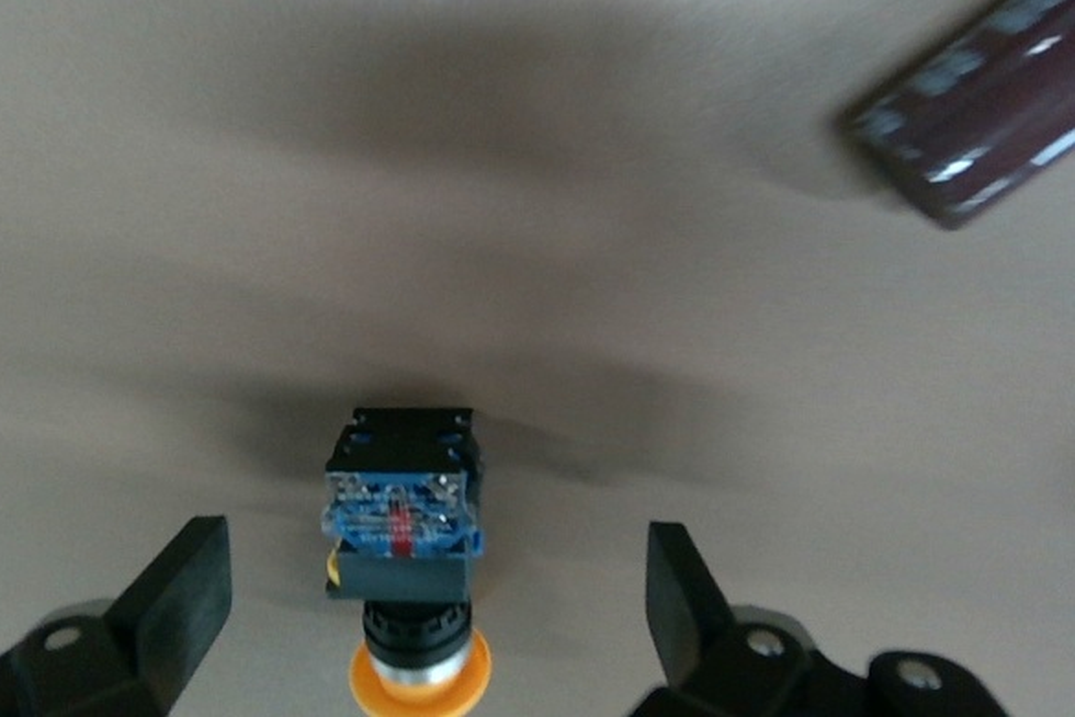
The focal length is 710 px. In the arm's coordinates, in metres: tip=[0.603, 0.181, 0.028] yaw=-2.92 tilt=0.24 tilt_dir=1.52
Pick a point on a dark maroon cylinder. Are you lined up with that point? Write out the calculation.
Dark maroon cylinder: at (984, 118)
Going straight down, the gripper lands at: (447, 522)
Error right in the image ≈ 0.103 m
Error up in the image ≈ 0.094 m
Image right, in the arm's axes = (cos(yaw), sin(yaw)) = (cos(-2.92), sin(-2.92)) = (-0.976, -0.220)
Image up, in the arm's axes = (-sin(yaw), cos(yaw)) = (0.220, -0.976)
Move = error right × image right + error up × image up = 0.103 × (-0.976, -0.220) + 0.094 × (0.220, -0.976) = (-0.080, -0.114) m
Goal = tip + move = (0.603, 0.181) + (-0.080, -0.114) = (0.523, 0.067) m
Distance to move = √((-0.080)² + (-0.114)²) = 0.139 m
Lined up (within 0.02 m)? 0.139 ≥ 0.02, so no
